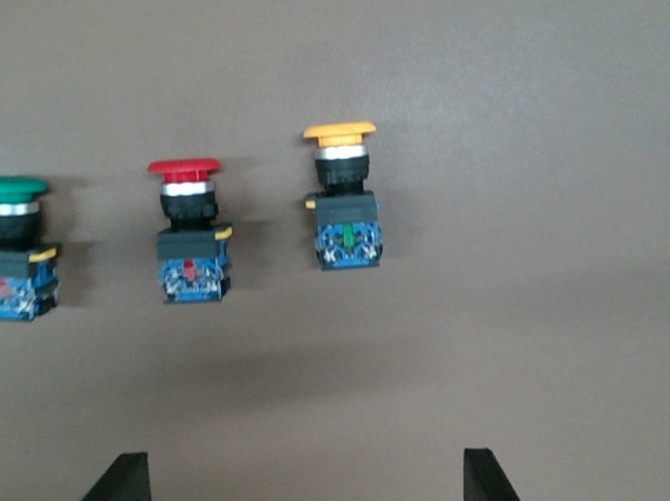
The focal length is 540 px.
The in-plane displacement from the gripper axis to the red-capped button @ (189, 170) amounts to 67 millimetres left and 95 millimetres up.
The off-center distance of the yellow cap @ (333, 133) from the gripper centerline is 8 millimetres right.
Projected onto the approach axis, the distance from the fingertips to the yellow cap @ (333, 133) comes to 127 millimetres.
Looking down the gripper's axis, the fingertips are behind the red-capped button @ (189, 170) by 126 millimetres.
